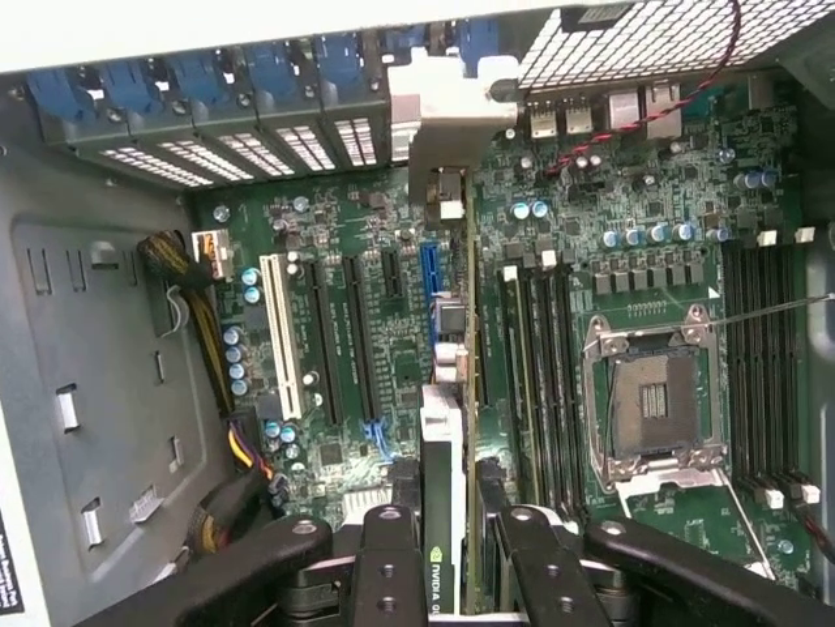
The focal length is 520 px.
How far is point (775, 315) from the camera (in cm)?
28.4
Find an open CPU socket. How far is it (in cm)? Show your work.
Position in the image: (652, 400)
Opposite edges: (647, 328), (660, 485)
Size in pixels = √((660 − 647)² + (485 − 328)²) = 158 px
Actual size ≈ 8.8 cm
Distance = focal length × actual size ÷ size in pixels = 520 × 8.8 ÷ 158 = 29.0 cm
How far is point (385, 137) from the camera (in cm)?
21.1
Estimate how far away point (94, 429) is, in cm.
17.3
